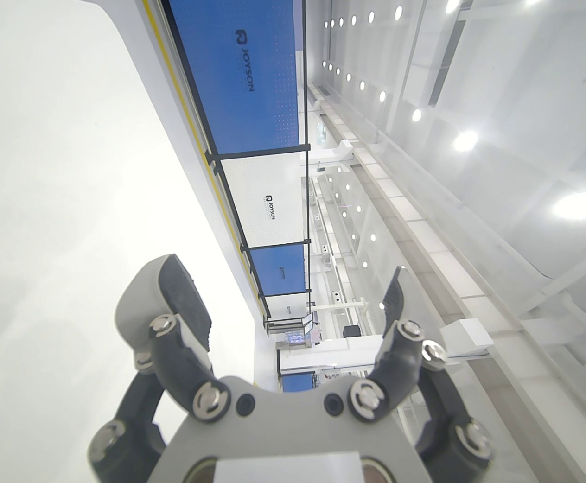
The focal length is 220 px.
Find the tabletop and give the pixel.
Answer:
[66,160]

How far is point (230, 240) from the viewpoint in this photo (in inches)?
105.82

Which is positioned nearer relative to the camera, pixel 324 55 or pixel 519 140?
pixel 519 140

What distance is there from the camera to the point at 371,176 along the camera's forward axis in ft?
21.44

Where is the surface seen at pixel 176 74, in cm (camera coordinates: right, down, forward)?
(-96.1, -136.2, 178.9)

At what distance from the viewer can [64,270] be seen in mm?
189

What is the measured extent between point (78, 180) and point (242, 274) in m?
2.87

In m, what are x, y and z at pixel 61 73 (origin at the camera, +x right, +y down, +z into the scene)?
(-0.237, -0.172, 0.215)

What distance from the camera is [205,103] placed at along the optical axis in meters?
1.97

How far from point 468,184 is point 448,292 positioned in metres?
2.51

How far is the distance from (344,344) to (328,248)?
3.72 metres

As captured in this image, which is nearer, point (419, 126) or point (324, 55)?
point (419, 126)

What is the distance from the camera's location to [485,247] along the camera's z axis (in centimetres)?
454.6

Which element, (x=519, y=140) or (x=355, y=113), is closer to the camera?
(x=519, y=140)

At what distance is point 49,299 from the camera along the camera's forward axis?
0.17 m

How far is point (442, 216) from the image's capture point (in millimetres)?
5361

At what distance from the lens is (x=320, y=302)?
22.193 feet

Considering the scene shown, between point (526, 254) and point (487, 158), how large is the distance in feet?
6.75
